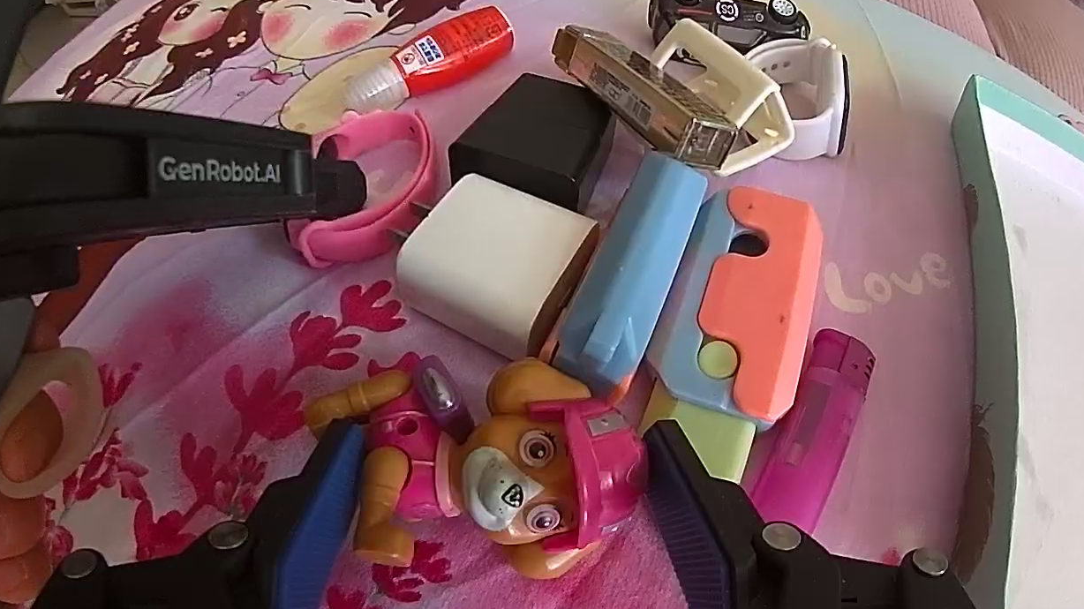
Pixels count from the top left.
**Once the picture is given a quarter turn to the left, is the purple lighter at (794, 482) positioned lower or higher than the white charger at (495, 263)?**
higher

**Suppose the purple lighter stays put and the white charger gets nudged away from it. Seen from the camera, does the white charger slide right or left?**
left

